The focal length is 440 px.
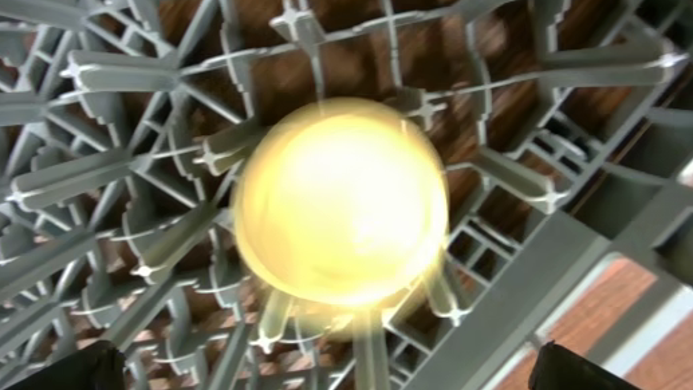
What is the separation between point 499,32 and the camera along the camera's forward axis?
0.22m

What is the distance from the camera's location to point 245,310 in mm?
257

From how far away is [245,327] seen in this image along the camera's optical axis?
255 mm

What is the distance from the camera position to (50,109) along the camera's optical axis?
221mm

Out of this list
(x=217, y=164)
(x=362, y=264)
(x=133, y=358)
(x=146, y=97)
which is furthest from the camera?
(x=133, y=358)

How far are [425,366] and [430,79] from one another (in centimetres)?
16.0

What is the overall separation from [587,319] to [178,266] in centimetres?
23.2

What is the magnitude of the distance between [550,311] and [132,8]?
0.797ft

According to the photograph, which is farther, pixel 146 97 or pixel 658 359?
pixel 658 359

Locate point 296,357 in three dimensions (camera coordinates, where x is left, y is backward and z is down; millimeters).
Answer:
(31, -265, 100)

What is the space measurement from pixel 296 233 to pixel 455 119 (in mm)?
107

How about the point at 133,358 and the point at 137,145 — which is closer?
the point at 137,145

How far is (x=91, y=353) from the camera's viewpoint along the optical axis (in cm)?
8.1

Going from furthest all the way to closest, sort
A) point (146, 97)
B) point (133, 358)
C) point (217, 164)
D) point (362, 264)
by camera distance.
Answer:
point (133, 358), point (146, 97), point (217, 164), point (362, 264)

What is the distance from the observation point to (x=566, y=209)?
0.23 meters

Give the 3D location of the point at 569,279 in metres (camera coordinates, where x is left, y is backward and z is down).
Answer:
(-0.102, -0.203, 0.039)

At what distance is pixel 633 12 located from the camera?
0.21 meters

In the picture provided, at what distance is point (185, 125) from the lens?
0.741ft

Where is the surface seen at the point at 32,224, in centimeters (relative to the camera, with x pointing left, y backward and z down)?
(18.0, -23.9, 1.7)

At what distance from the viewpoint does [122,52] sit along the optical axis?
217 millimetres

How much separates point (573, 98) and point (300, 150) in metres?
0.14

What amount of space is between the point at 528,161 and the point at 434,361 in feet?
0.40

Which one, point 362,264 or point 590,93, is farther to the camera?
point 590,93
